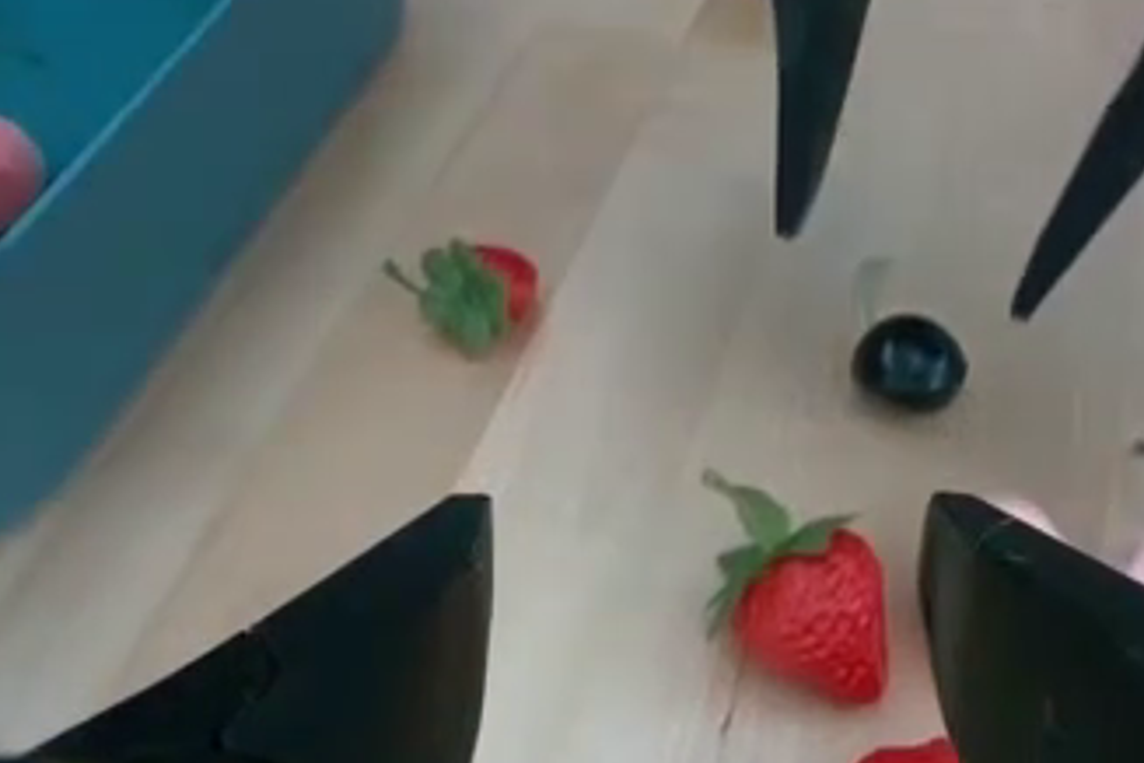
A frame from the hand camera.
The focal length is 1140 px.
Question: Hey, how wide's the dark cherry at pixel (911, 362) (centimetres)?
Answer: 2.4 cm

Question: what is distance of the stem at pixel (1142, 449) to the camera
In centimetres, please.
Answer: 26.3 cm

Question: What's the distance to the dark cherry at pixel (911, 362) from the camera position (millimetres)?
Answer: 256 mm

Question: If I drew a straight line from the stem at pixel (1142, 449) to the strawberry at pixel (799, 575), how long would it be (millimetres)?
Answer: 102 mm

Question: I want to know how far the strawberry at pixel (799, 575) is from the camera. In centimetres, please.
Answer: 21.7 cm

